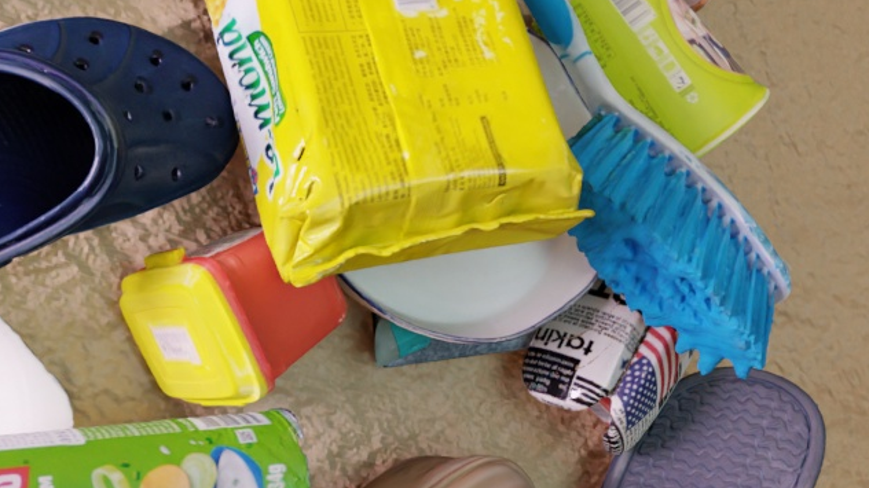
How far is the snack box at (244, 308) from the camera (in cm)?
62.5
